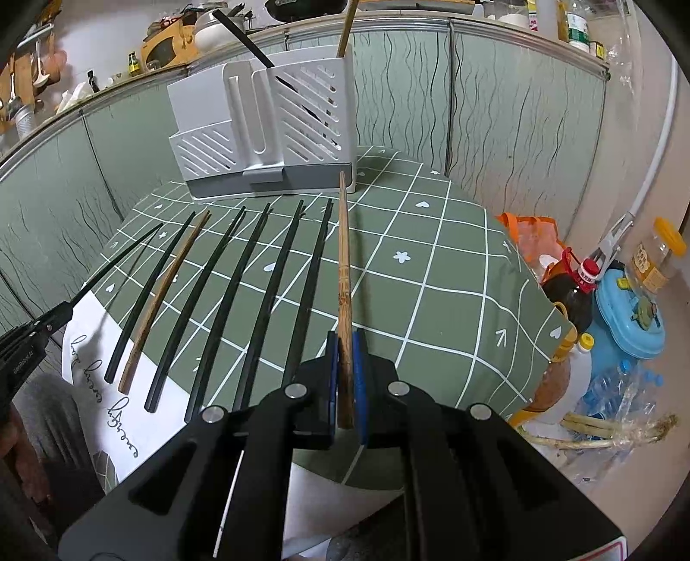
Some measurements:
Prompt: Point column 157, row 326 is how far from the camera?
Response: Approximately 0.188 m

Prompt: How far is it from point column 468, row 105 over to point column 541, row 362?
Response: Approximately 0.604 m

Prompt: Between point column 177, row 423 and point column 541, row 362, what's closest to the camera?
Response: Point column 177, row 423

Prompt: Determine the distance from point column 157, row 326 to point column 285, row 160.
Response: Approximately 0.227 m

